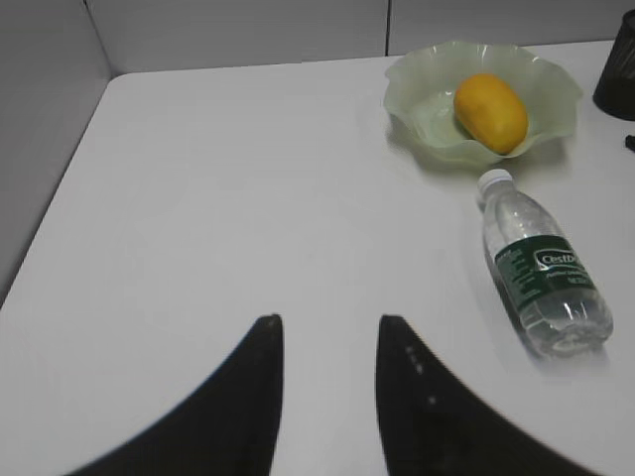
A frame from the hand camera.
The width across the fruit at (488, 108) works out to 6.2 centimetres.
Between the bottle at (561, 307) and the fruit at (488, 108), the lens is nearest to the bottle.
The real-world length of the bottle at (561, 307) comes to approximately 17.8 centimetres.
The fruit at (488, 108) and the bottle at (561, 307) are 25.4 centimetres apart.
